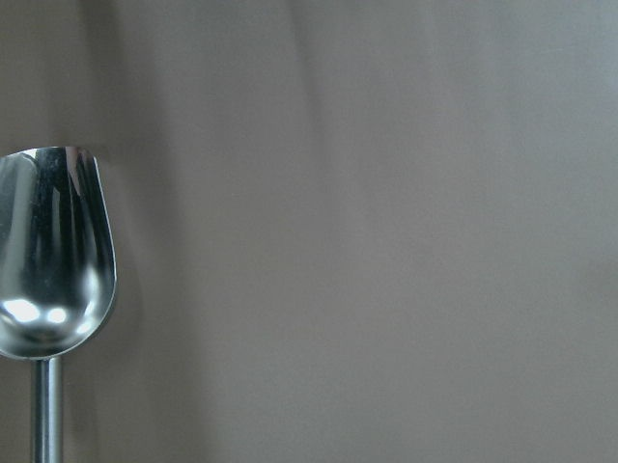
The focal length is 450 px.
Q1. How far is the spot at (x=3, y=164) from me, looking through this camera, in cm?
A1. 30.8

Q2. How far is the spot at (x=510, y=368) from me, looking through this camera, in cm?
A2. 35.9

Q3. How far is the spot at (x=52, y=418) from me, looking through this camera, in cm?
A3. 28.9

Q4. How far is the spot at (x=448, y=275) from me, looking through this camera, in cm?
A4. 35.4

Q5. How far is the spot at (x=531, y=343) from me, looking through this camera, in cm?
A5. 36.0

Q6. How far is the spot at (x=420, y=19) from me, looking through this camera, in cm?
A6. 34.8

